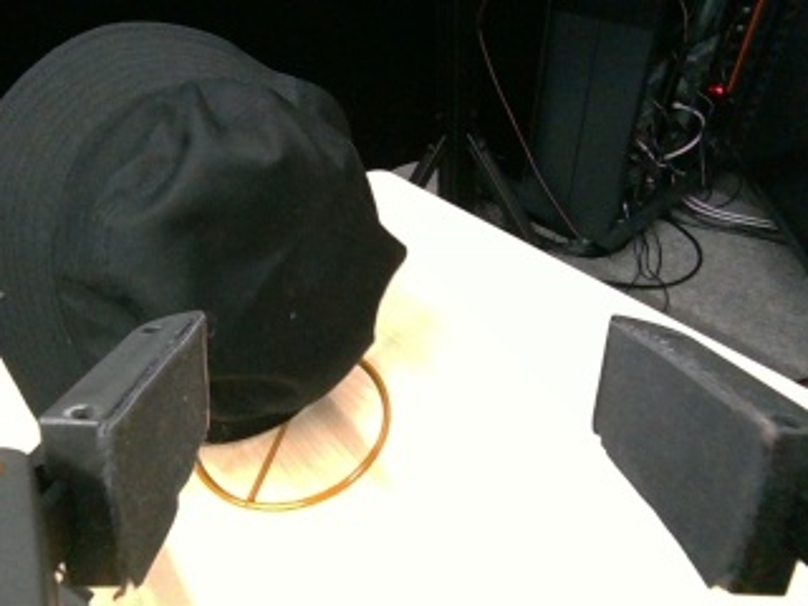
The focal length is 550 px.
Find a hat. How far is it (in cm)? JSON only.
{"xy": [167, 195], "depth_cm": 22.5}
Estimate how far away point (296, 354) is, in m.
0.266
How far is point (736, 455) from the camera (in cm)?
6.8
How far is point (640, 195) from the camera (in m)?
1.502
